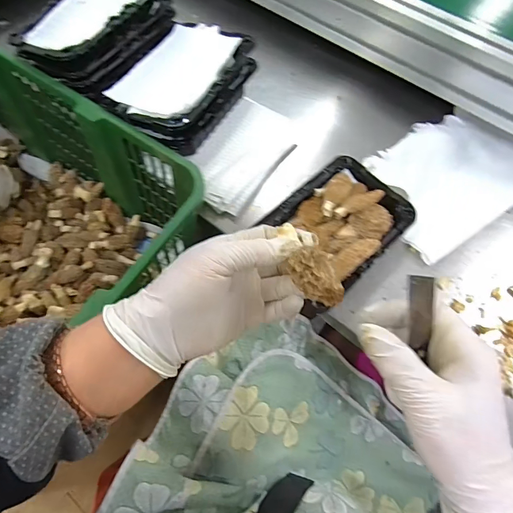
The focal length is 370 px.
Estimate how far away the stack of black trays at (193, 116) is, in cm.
48.0
